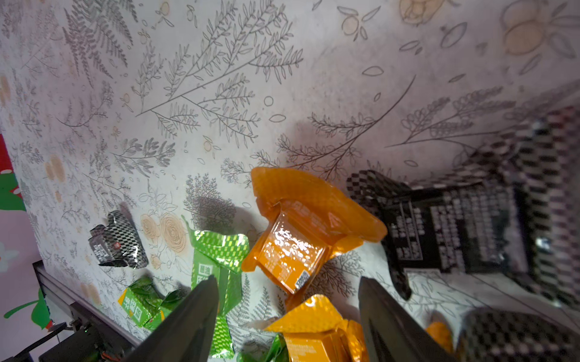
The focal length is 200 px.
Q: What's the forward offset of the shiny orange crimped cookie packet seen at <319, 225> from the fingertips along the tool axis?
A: Around 1.1 in to go.
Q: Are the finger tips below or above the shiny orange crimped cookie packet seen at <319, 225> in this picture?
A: The finger tips appear below the shiny orange crimped cookie packet seen at <319, 225> in the picture.
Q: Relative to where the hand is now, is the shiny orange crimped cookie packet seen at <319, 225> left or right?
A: It's right for the shiny orange crimped cookie packet seen at <319, 225>.
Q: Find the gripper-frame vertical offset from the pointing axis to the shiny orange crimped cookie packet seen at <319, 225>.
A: Offset is 0.5 in up.
